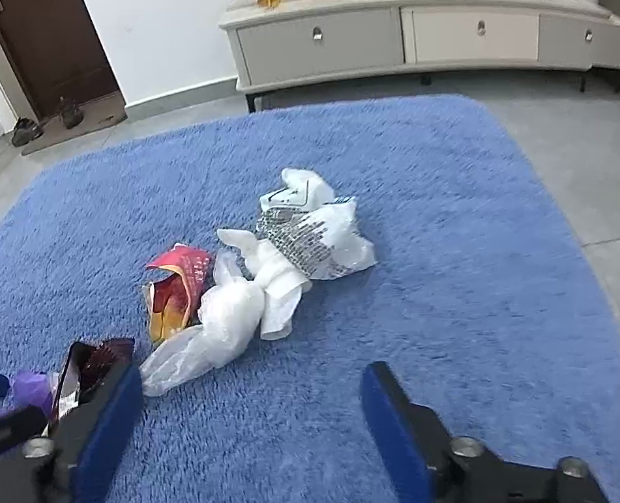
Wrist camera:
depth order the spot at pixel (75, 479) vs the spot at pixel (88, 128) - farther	spot at pixel (88, 128)
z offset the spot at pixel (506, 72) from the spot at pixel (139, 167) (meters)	1.19
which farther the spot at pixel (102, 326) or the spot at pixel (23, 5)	spot at pixel (23, 5)
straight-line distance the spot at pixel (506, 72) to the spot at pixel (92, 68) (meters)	2.28
